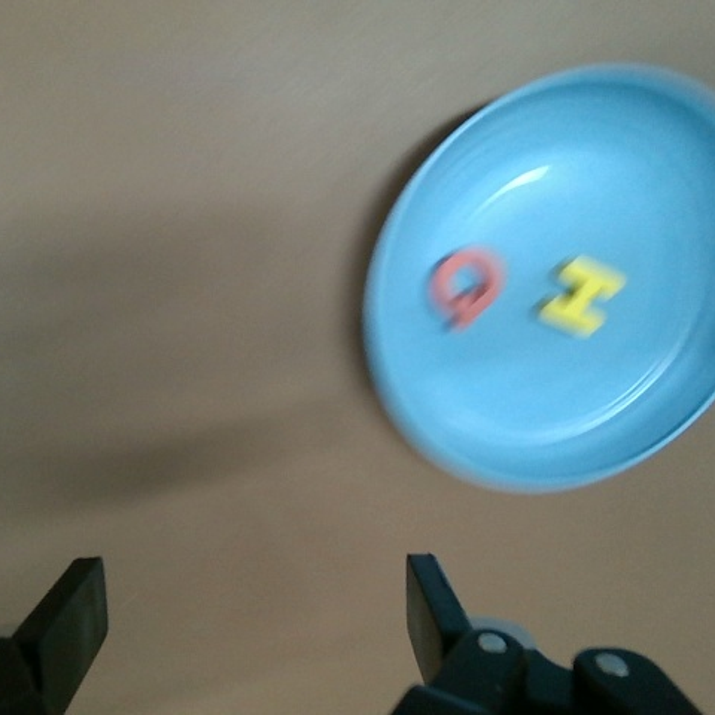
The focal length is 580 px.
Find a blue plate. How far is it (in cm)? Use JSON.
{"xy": [614, 172], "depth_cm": 27.0}
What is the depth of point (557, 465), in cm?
30.3
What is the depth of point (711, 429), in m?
0.328
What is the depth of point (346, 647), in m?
0.349
